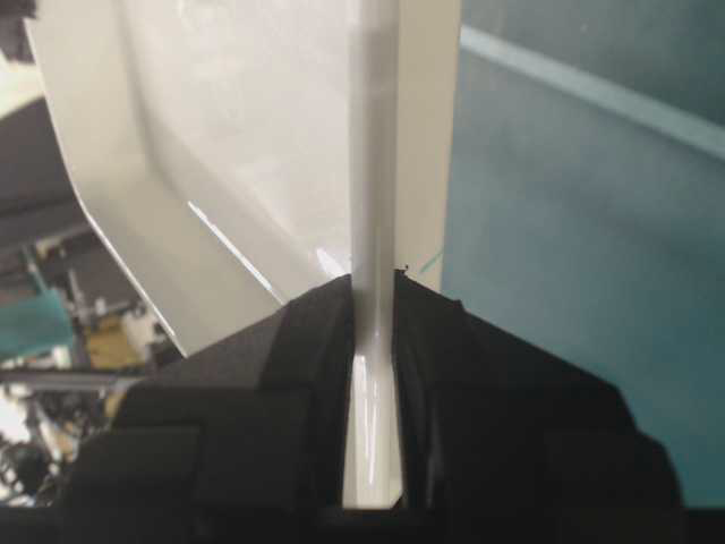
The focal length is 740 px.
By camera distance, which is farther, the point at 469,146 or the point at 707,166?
the point at 469,146

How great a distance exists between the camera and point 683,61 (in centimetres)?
33.4

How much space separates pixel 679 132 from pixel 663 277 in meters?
0.08

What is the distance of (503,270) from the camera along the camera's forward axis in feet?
1.62

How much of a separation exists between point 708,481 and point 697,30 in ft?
0.77

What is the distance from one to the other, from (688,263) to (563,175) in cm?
8.7

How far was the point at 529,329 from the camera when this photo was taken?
492mm

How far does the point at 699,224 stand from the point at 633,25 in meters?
0.10

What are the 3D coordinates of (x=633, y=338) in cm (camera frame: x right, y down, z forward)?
(15.4, 3.1, 41.0)

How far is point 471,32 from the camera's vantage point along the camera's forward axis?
1.465 ft

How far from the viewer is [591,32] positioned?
0.37m

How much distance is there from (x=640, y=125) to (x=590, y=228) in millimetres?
67

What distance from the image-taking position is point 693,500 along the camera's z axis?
0.41 m

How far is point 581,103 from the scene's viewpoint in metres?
0.39

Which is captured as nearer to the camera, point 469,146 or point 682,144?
point 682,144

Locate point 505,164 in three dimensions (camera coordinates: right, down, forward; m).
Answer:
(0.091, -0.073, 0.454)

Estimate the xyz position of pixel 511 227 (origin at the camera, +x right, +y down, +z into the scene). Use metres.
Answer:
(0.098, -0.036, 0.470)

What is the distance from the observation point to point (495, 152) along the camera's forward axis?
0.46m

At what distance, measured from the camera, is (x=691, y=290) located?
1.201 ft

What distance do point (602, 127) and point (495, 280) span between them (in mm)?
149
